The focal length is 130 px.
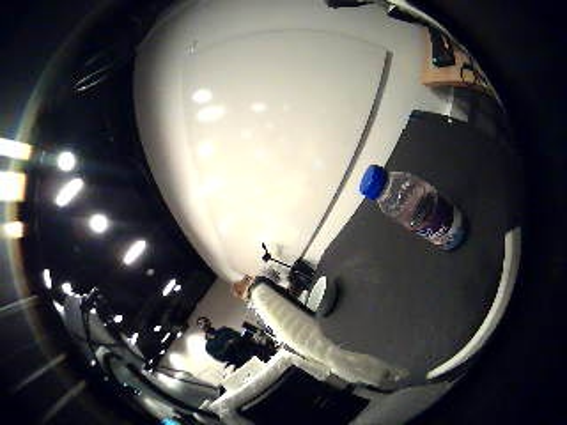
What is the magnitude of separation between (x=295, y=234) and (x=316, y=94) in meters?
0.98

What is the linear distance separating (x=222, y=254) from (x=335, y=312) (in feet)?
9.23

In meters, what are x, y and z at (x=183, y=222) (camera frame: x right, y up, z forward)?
(-2.286, -0.305, 2.758)

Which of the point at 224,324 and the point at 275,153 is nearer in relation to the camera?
the point at 275,153

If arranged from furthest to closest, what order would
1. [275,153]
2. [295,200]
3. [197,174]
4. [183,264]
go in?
[183,264] → [197,174] → [295,200] → [275,153]

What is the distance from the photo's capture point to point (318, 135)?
1.913ft

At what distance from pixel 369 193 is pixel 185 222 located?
339.9 cm

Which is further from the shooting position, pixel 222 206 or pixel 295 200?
pixel 222 206

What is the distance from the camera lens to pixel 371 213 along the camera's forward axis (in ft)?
1.63

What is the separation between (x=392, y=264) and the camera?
0.25m

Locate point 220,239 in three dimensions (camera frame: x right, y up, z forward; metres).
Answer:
(-0.968, -0.497, 2.056)

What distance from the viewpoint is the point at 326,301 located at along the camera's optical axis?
431mm

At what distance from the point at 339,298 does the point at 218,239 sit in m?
2.09

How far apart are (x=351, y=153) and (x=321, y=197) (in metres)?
0.31

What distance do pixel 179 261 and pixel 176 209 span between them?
238.8cm

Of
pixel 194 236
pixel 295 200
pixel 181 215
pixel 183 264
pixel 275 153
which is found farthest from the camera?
pixel 183 264

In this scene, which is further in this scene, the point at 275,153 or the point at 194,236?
the point at 194,236

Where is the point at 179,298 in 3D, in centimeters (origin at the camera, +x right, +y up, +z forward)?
(-388.4, -344.8, 379.2)

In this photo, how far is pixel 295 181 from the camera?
2.650ft

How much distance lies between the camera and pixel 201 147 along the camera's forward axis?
96.9 cm

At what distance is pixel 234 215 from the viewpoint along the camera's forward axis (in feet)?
4.49

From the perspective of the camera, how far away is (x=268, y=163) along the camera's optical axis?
0.81 metres

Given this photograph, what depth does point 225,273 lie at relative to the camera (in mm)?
4153
